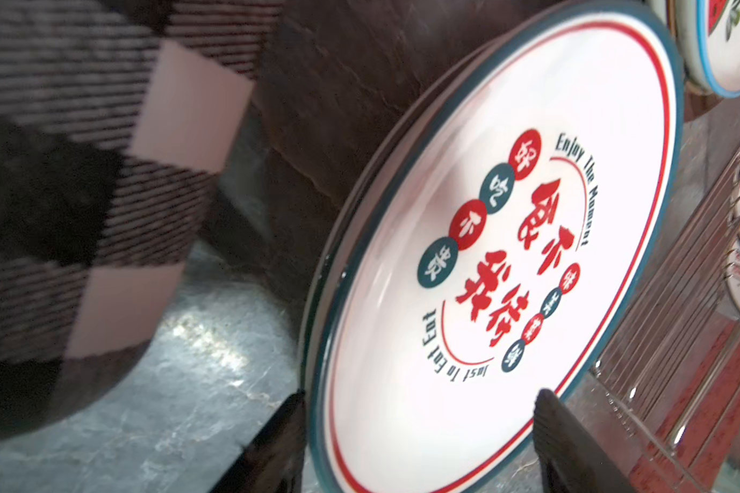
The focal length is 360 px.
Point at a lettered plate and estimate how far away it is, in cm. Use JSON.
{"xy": [469, 311], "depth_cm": 15.0}
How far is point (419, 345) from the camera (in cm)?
13.5
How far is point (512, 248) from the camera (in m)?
0.15
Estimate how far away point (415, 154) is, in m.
0.09
